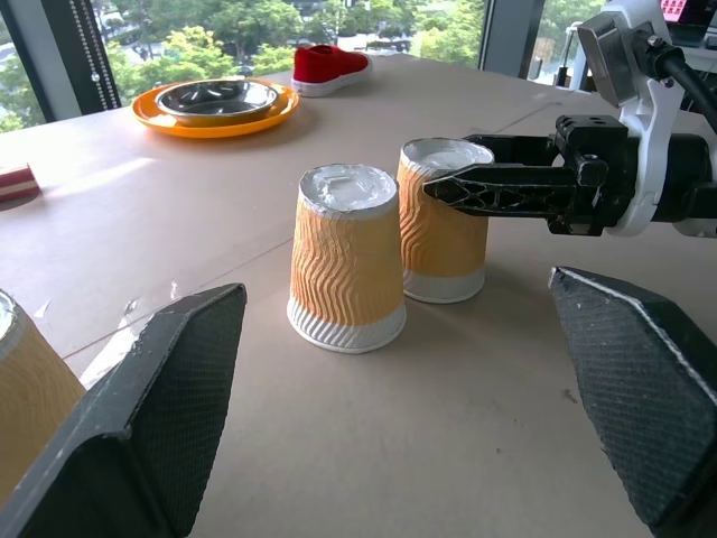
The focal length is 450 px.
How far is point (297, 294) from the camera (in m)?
0.266
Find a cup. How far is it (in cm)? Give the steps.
Position in the image: (347, 308)
Edge pixels: (346, 165), (346, 352)
Size in the image = 352 − 165 = 187 px
True size ≈ 10.7 cm
Distance = focal length × true size ÷ size in the image = 450 × 10.7 ÷ 187 = 25.7 cm
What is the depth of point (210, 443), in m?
0.075
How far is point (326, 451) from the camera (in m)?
0.210
